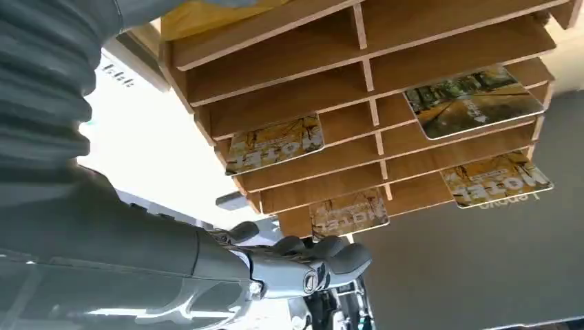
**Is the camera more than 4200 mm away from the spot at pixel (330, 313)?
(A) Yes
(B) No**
B

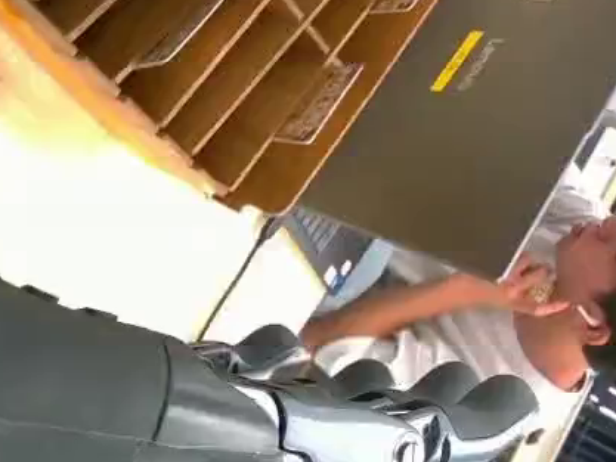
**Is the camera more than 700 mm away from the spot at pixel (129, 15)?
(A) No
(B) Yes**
A

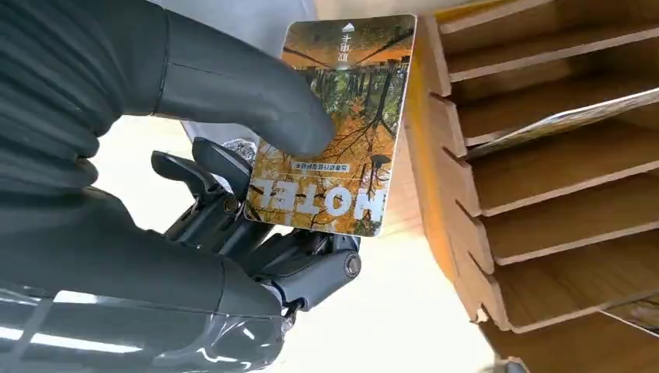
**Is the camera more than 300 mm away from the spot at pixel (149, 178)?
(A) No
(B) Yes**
A

